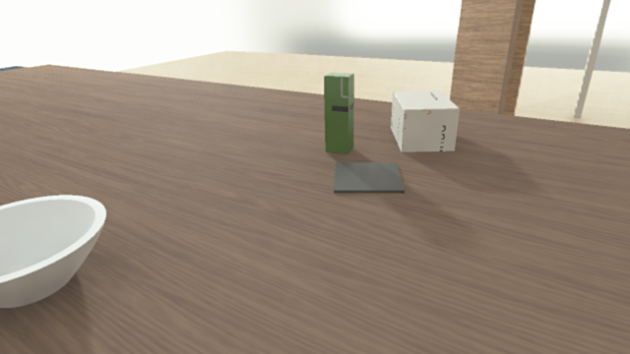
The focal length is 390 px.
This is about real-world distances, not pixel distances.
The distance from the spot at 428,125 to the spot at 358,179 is 90 mm.
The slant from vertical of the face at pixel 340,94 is 0°.
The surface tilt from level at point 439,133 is 90°.
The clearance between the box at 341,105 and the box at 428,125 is 42 mm.
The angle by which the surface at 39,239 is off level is 49°.
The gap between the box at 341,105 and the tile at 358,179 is 23 mm.
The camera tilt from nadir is 65°.
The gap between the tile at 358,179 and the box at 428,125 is 29 mm.
